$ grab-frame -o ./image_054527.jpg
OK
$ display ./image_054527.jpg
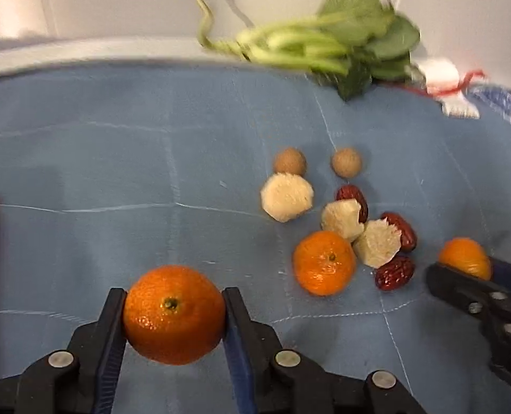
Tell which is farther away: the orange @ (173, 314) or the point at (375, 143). the point at (375, 143)
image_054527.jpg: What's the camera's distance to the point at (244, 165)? Estimated at 8.8 inches.
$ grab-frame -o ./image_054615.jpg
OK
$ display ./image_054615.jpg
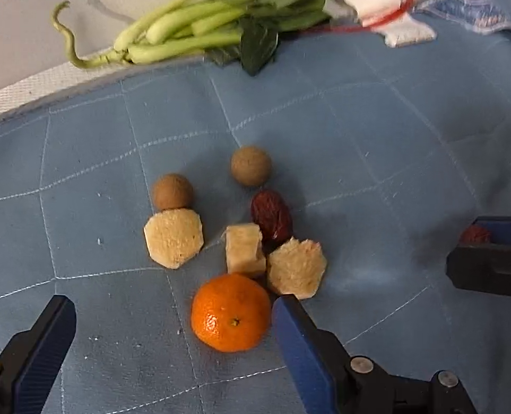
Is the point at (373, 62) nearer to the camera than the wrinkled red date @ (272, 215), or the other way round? Pretty sure it's the wrinkled red date @ (272, 215).
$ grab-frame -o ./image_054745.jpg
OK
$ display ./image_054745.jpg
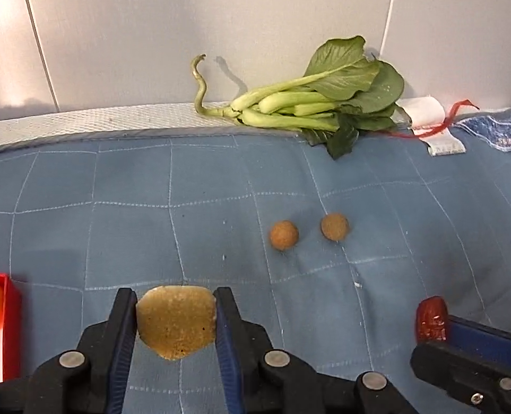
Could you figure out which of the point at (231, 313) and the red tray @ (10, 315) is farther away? I'd go with the red tray @ (10, 315).
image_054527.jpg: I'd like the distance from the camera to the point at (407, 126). 11.3 inches from the camera.
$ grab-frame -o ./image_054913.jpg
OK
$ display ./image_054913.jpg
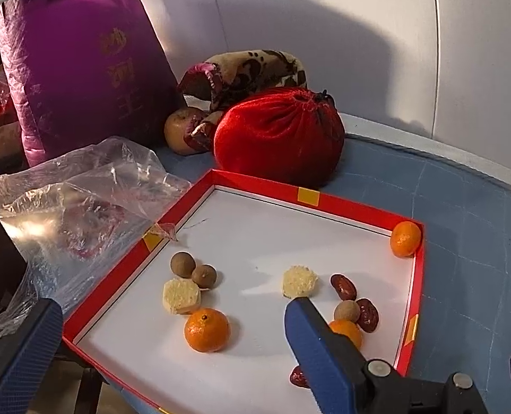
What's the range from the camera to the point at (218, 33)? Estimated at 22.4 inches.
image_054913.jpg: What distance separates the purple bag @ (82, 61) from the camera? Somewhere near 14.2 inches.
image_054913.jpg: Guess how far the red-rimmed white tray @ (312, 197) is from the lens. Estimated at 14.2 inches.
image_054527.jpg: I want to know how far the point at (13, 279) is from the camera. Approximately 5.6 inches.
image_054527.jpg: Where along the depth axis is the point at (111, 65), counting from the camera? The depth is 10.3 inches.
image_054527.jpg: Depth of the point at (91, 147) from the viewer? About 8.0 inches.
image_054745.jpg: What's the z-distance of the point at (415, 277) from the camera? Approximately 9.6 inches.
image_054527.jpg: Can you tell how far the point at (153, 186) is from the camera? Its depth is about 7.8 inches.
